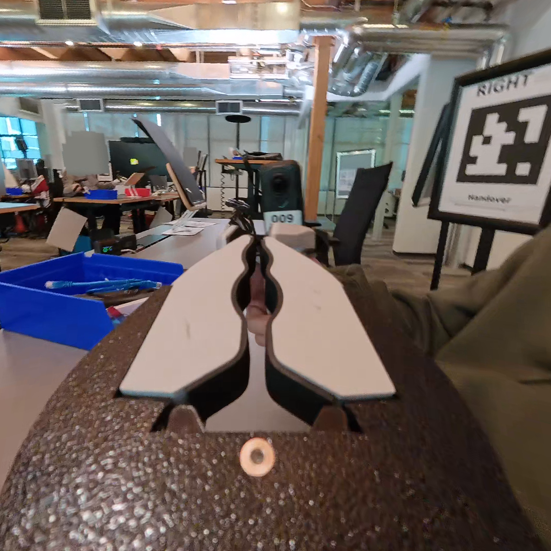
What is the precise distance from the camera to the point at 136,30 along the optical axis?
3.04 m

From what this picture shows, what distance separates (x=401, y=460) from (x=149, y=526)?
41 mm

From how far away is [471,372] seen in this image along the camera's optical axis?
310 mm

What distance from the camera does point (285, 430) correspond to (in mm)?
338

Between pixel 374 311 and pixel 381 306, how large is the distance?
33.5 cm

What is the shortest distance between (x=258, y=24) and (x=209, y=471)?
13.489 ft

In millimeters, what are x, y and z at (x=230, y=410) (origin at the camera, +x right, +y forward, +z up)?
(-58, 359, -167)

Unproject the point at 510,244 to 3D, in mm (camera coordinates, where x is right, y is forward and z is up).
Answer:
(2271, 2887, 318)

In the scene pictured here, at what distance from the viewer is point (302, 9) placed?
3085 millimetres

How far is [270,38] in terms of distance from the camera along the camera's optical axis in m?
3.17

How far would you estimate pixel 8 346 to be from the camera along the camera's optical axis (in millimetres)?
460

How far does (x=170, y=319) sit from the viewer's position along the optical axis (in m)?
0.08

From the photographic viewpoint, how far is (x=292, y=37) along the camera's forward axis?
315.4 cm

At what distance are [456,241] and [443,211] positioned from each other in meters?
3.51

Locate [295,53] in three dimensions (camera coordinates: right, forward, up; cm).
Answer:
(27.0, 386.5, 314.5)

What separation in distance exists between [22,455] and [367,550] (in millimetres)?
61

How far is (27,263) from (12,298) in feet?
11.81

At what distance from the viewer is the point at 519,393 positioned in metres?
0.27
